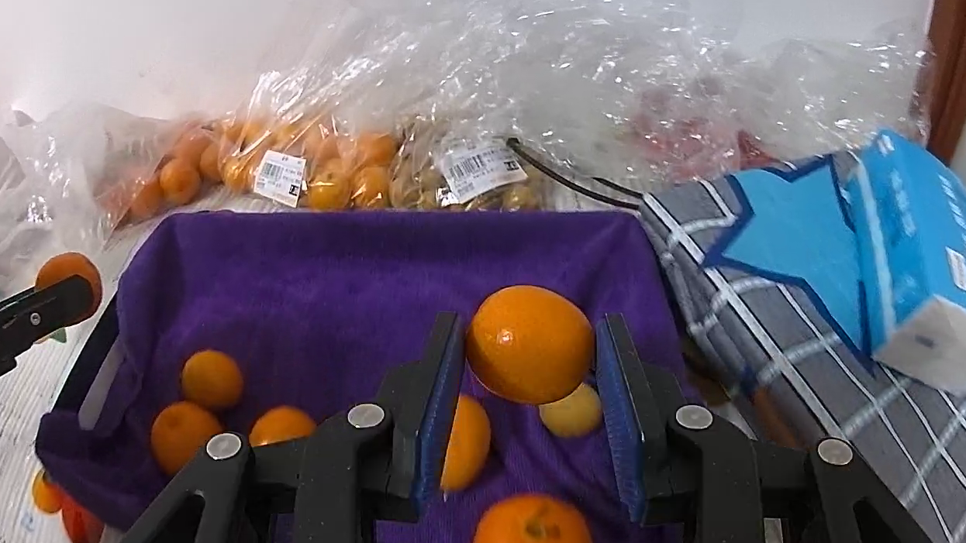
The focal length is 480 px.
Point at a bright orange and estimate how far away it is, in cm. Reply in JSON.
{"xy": [527, 343], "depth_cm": 11.1}
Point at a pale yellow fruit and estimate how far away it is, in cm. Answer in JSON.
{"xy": [579, 414], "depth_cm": 19.0}
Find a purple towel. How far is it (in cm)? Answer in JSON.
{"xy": [316, 301], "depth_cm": 26.4}
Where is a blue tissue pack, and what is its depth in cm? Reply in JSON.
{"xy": [906, 193], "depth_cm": 20.9}
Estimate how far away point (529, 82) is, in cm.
35.4
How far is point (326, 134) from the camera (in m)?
0.350
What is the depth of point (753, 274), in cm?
21.6
